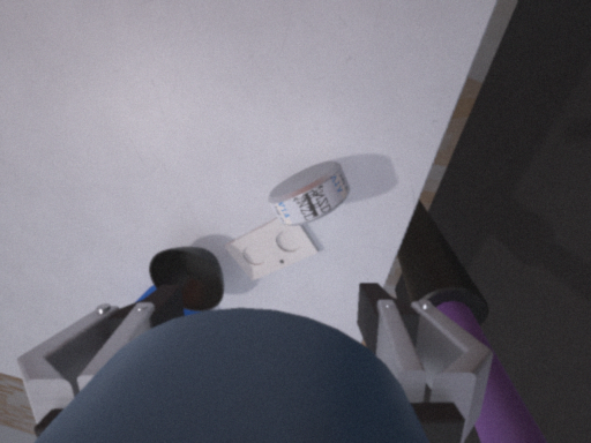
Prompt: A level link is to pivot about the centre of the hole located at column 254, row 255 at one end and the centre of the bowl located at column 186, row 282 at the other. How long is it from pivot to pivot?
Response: 9.8 cm.

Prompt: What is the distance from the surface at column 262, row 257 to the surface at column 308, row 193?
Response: 17.4 cm.

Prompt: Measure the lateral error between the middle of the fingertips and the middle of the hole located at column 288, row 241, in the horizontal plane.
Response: 9.6 cm.

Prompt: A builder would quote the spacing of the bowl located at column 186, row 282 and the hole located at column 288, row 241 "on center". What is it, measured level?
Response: 15.6 cm.

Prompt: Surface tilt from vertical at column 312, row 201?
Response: 75 deg.

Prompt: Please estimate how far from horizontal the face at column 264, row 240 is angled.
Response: 1 deg.

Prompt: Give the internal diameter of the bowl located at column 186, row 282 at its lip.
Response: 10.9 cm.

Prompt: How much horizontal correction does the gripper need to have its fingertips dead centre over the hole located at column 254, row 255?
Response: 14.6 cm.

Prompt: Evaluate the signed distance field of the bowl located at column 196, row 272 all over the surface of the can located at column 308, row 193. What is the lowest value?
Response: 12.6 cm.

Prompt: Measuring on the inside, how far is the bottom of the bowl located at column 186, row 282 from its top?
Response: 3.9 cm.

